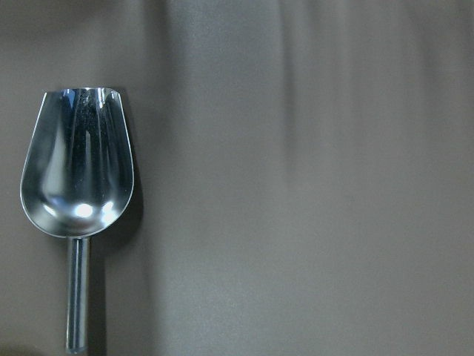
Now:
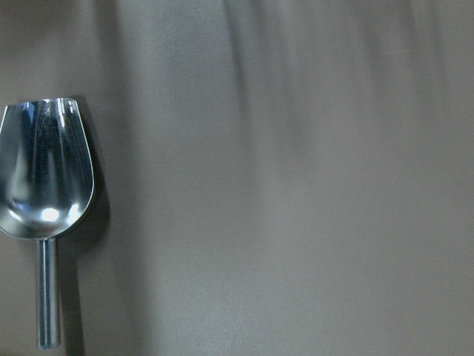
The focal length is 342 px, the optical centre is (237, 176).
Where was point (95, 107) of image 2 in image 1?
[135, 100]
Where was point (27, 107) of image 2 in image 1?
[67, 95]
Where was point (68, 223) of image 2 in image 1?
[103, 222]
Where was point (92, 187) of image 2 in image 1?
[132, 187]
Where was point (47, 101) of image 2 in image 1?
[87, 89]
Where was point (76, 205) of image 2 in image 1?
[111, 202]
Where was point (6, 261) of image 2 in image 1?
[32, 254]
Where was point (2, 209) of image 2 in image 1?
[35, 203]
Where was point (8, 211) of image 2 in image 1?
[42, 206]
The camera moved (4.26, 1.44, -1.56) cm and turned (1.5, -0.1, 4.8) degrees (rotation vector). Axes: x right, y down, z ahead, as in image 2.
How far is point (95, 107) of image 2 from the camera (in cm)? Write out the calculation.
In image 1: (135, 100)
Lens distortion: small
Corrected for the turn = (135, 100) rotated by (-1.5, 0.1, -4.8) degrees = (131, 118)
Parallax in x = 131 - 95 = 36 px
Pixels from centre = 131 - 237 = -106 px
Depth = (focal length × move right - pixels from centre × move ahead) / parallax = (342 × 4.26 - (-106) × (-1.56)) / 36 = (1456.92 - 165.36) / 36 = 1291.56 / 36 = 35.9 cm
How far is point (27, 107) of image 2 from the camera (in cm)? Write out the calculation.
In image 1: (67, 95)
Lens distortion: small
Corrected for the turn = (67, 95) rotated by (-1.5, 0.1, -4.8) degrees = (63, 119)
Parallax in x = 63 - 27 = 36 px
Pixels from centre = 63 - 237 = -174 px
Depth = (focal length × move right - pixels from centre × move ahead) / parallax = (342 × 4.26 - (-174) × (-1.56)) / 36 = (1456.92 - 271.44) / 36 = 1185.48 / 36 = 32.9 cm
